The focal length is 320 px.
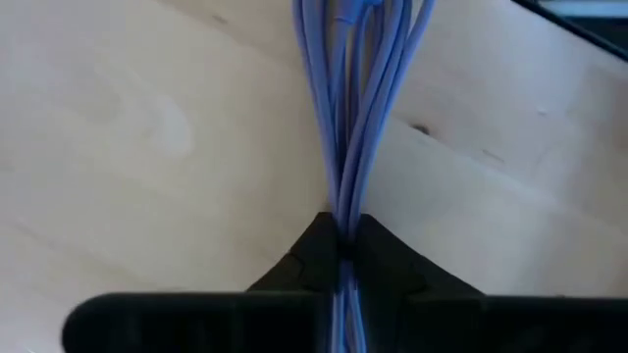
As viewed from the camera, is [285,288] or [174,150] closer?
[285,288]

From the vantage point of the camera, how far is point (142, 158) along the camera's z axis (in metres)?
0.092

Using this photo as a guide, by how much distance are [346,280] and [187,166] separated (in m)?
0.058

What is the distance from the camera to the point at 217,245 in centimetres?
9.7

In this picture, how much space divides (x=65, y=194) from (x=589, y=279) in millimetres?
165

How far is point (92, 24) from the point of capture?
86 millimetres

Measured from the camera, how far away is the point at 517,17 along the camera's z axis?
8.9cm

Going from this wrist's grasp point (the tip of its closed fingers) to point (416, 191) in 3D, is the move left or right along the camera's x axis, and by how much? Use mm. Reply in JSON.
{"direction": "right", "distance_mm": 20}

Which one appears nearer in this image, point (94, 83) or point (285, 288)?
point (285, 288)

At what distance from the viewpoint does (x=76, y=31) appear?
8.6 cm

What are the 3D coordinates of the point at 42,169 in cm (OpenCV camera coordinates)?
(-7.9, -0.3, 9.1)

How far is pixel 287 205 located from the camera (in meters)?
0.095

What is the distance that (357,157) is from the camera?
0.091 meters

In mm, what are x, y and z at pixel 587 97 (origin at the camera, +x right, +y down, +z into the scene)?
(80, -24, 93)

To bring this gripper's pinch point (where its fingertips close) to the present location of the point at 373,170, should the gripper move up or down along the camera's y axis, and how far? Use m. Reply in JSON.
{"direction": "up", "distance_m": 0.022}

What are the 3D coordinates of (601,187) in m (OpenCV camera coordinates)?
(0.089, 0.003, 0.098)

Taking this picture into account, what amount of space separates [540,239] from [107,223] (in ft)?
0.438

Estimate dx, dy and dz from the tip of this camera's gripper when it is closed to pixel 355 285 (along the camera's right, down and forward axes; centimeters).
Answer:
(0.2, 1.3, -1.5)

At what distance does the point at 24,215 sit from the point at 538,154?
0.155m

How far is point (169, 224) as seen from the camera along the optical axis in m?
0.095

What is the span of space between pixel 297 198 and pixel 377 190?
24 millimetres

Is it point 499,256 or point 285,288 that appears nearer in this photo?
point 285,288

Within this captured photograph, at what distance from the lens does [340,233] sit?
0.092 m

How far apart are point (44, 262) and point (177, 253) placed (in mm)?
40

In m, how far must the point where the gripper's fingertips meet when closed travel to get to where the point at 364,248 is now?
0.028
